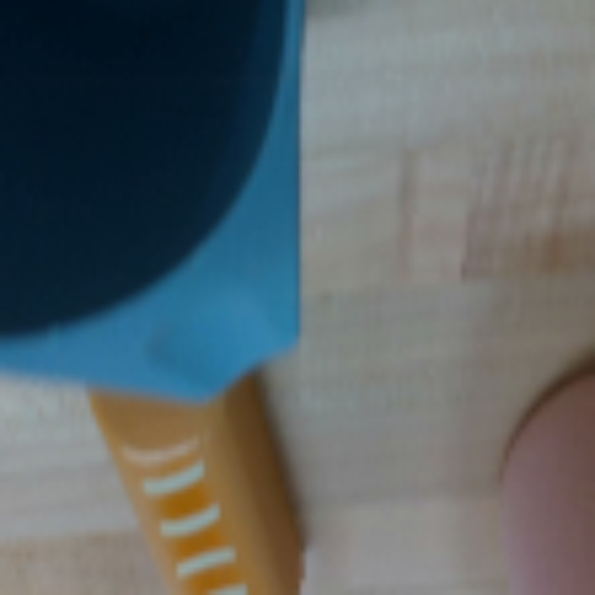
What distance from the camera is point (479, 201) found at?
18.7cm

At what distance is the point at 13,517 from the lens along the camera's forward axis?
0.759 feet

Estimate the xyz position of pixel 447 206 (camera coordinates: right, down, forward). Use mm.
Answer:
(42, -19, 187)

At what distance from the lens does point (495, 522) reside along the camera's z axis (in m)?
0.24

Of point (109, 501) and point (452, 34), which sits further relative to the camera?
point (109, 501)

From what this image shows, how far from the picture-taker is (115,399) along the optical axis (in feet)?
0.63

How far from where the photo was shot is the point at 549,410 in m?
0.21

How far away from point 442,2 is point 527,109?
1.28 inches

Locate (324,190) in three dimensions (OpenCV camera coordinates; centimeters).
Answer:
(0.7, -2.2, 18.4)

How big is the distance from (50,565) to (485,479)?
15.8 centimetres

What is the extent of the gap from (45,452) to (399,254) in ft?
0.41

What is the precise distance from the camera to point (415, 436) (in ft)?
0.73

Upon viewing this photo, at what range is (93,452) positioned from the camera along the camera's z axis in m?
0.22

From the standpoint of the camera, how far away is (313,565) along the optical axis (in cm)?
24.7

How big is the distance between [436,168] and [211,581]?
12.0 centimetres

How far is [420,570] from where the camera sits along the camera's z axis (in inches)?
9.79

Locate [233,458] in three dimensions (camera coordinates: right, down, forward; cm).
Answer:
(-1.9, 3.6, 19.7)

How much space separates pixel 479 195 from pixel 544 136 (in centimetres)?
2.0

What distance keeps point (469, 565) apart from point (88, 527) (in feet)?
0.46

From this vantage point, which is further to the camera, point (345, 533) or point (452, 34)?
point (345, 533)
